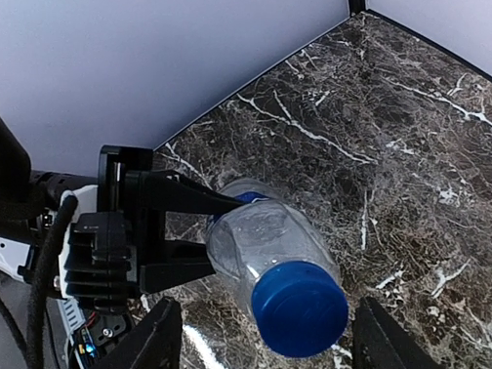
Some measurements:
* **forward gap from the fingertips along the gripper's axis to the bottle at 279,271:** 1.4 cm.
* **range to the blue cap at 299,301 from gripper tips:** 1.1 cm.
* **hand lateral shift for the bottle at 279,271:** Right by 0.4 cm.
